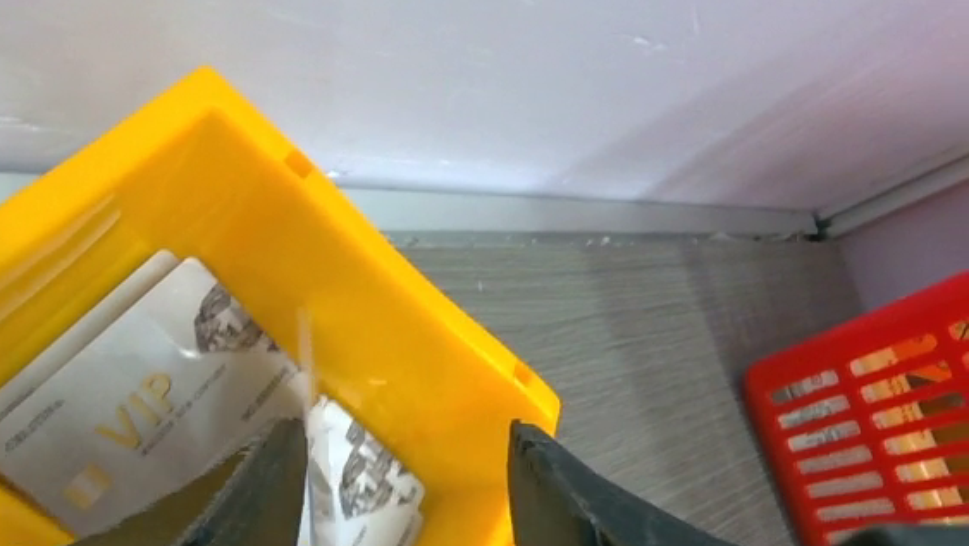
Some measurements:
Input: In photo terms, if a rope tied to the white credit card seen at (126, 295) is pulled rightwards, does the white credit card seen at (126, 295) move toward the centre or away from the centre?
Output: toward the centre
Input: If the yellow bin seen at (195, 178) were knocked straight sideways toward the farther of the photo's left and right edges, which edge would it head for, left or right?
Output: right
Input: Seen from the wrist camera, if the arm fetches the white credit card seen at (126, 295) and brings it back to the gripper's starting point, is the trip back a move to the left?
Output: no
